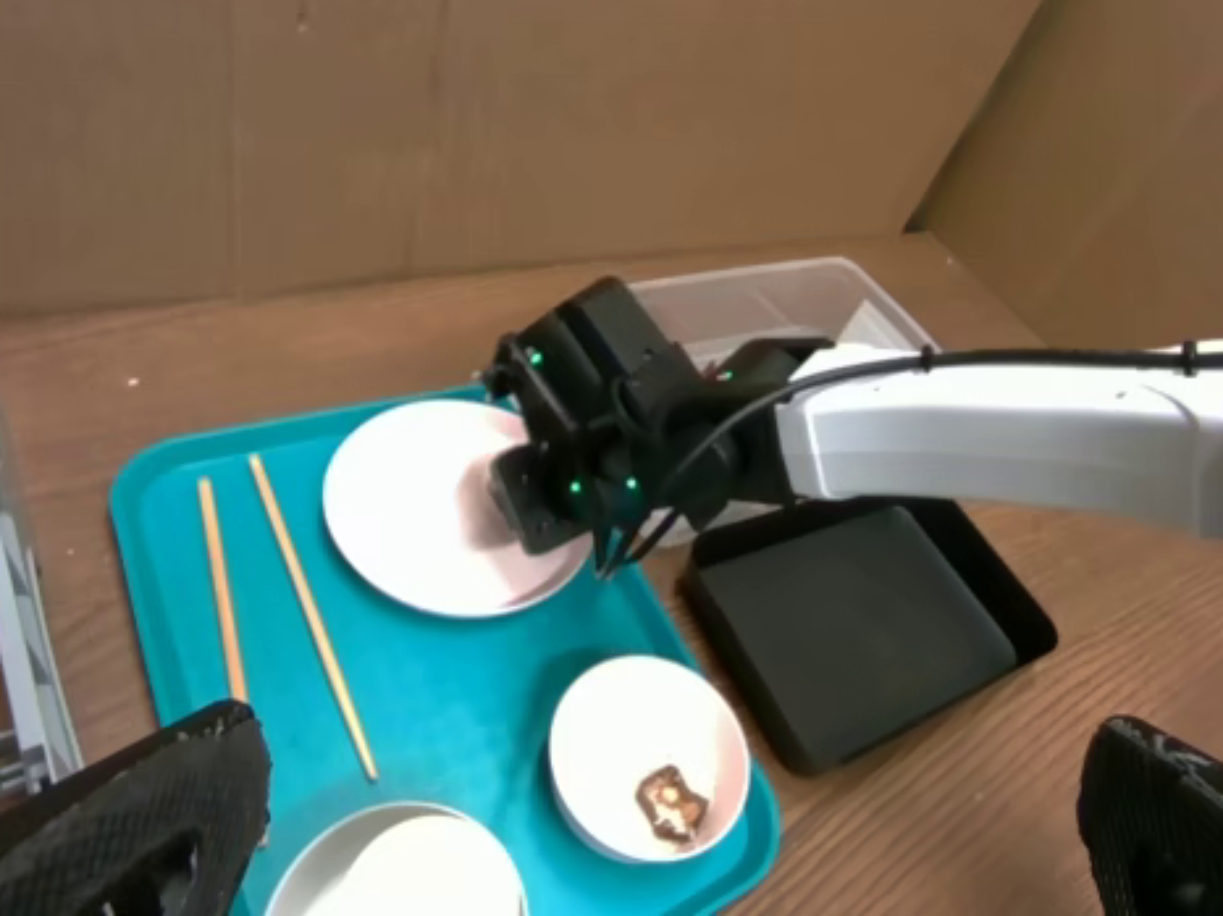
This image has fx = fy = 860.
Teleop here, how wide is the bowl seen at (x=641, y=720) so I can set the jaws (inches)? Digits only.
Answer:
4.8
